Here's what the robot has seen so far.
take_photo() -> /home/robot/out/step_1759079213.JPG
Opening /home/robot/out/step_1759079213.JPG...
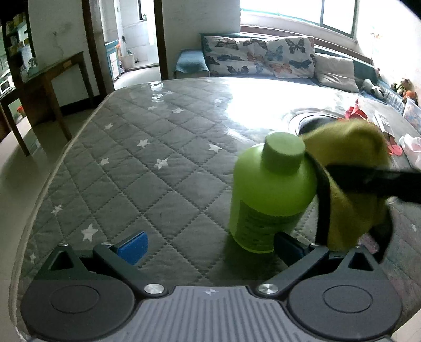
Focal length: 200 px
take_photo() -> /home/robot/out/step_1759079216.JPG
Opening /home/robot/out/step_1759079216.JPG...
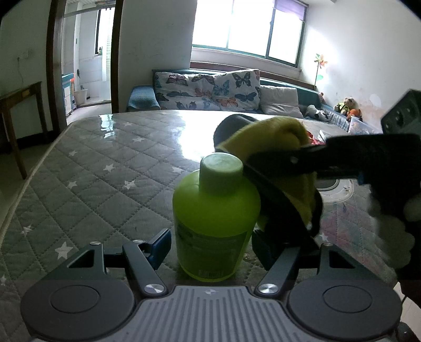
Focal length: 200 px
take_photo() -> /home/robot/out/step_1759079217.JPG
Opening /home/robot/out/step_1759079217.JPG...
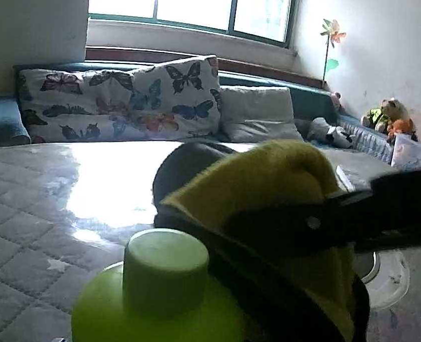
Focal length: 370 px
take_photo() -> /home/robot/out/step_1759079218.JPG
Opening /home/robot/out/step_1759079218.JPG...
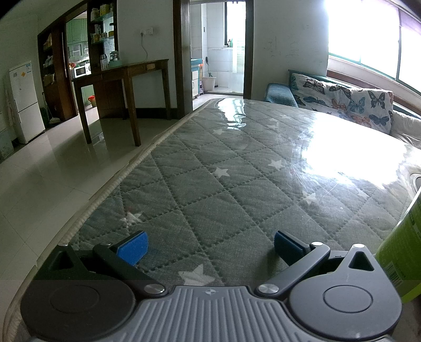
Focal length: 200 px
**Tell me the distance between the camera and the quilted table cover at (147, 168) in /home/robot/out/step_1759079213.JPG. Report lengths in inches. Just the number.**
10.7

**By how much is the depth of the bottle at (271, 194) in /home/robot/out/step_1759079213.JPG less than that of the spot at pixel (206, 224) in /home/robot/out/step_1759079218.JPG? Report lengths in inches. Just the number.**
1.5

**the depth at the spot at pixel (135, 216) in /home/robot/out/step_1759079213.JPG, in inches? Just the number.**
8.6

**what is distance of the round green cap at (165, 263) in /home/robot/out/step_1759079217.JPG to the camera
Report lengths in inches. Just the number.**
3.9

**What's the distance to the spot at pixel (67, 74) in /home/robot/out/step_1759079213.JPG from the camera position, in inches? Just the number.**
58.2

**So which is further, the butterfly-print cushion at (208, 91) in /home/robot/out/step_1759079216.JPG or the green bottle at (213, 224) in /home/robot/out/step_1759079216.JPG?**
butterfly-print cushion

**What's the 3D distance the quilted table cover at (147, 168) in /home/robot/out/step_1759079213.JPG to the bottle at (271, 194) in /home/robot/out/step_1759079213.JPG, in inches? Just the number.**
7.9

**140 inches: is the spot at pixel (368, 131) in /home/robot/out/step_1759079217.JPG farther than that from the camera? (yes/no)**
no

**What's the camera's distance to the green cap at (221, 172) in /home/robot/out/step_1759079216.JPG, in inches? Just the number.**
4.3

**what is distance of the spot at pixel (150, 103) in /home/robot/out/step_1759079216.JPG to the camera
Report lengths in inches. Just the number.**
45.9

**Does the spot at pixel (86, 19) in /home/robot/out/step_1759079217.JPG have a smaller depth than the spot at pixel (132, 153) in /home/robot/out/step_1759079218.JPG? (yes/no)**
no

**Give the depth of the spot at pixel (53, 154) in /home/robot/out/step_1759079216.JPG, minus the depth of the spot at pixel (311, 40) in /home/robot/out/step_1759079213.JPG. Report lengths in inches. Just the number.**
-39.6

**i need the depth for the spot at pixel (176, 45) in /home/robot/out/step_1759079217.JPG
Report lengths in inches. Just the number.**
107.7

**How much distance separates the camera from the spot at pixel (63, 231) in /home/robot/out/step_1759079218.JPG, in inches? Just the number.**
5.8

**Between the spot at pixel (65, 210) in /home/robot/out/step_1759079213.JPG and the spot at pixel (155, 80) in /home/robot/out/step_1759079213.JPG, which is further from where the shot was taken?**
spot at pixel (155, 80) in /home/robot/out/step_1759079213.JPG

